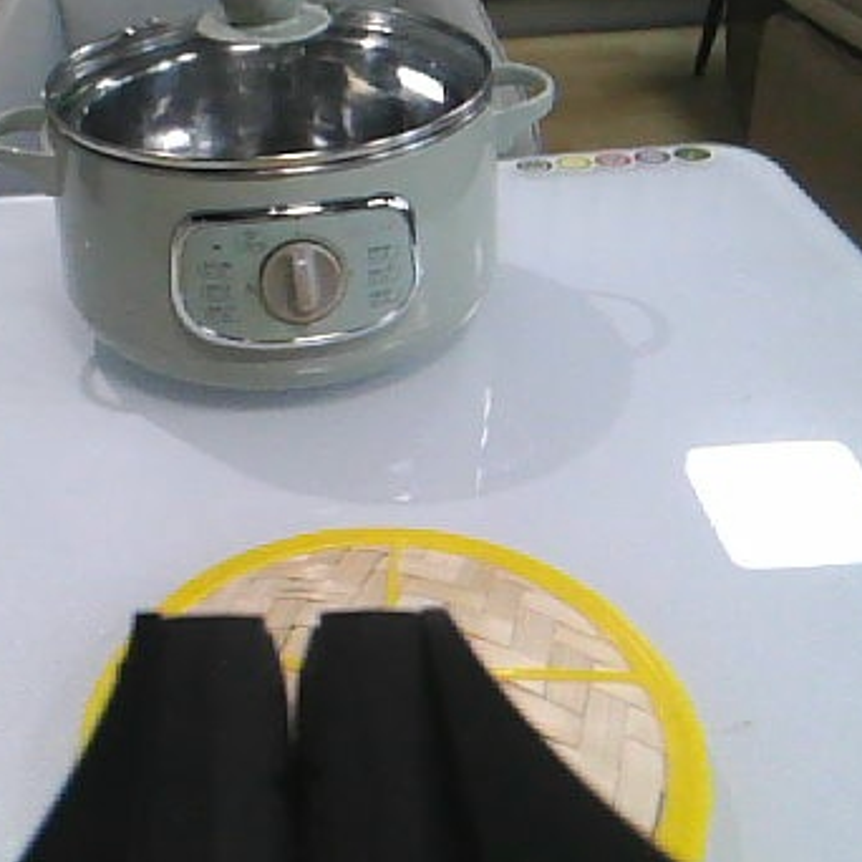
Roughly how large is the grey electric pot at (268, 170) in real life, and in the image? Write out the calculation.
Real size ≈ 25.0 cm
Edges: (44, 97), (491, 271)
Size in the image = sqrt((491 - 44)^2 + (271 - 97)^2) = 480 px
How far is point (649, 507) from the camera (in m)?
0.566
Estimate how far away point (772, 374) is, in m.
0.651
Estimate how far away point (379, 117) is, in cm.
60.9
